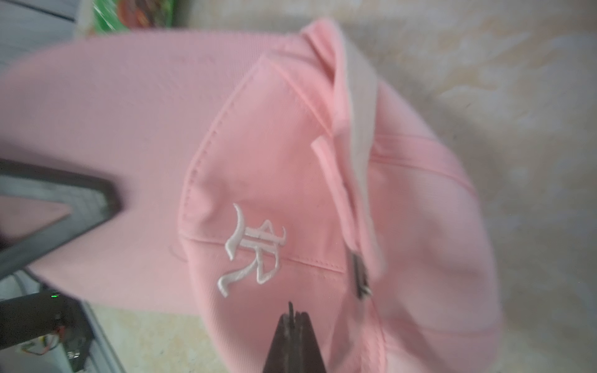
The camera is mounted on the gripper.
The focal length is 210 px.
the surface at (274, 75) distance to camera - 3.7 in
distance from camera to the surface at (455, 50) - 4.6 in
viewer distance to the surface at (409, 58) - 5.0 in
distant one of the surface at (224, 40), the surface at (422, 34) - the surface at (422, 34)
the soft crown at (275, 161) range from camera - 4.2 in
